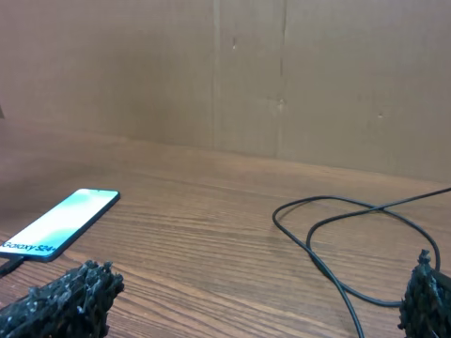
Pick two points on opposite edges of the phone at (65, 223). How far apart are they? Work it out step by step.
True size ~ 15.3 cm
Opposite edges: (22, 255), (112, 191)
Apparent size = sqrt((112 - 22)**2 + (255 - 191)**2) = 110 px
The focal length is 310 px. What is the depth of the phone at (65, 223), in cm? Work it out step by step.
Distance = focal length * true size / apparent size = 310 * 15.3 / 110 = 43.1 cm
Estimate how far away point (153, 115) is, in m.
0.723
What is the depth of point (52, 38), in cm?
73.1
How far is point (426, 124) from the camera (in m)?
0.559
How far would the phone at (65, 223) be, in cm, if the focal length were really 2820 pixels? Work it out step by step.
Distance = focal length * true size / apparent size = 2820 * 15.3 / 110 = 392.2 cm
